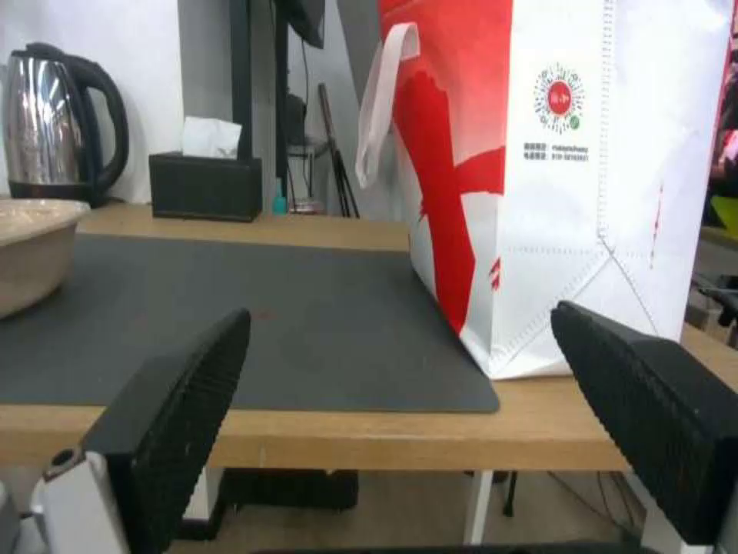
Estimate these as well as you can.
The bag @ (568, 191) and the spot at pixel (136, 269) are 526 mm apart.
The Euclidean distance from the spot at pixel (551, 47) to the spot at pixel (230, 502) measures 1278 mm.
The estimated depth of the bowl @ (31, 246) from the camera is 343 mm.
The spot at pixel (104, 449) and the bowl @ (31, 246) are 391 mm apart.
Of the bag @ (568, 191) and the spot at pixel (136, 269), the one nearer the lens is the bag @ (568, 191).
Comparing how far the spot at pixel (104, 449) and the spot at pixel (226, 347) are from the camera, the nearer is the spot at pixel (104, 449).
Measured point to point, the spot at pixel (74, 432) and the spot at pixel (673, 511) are 316 mm apart.
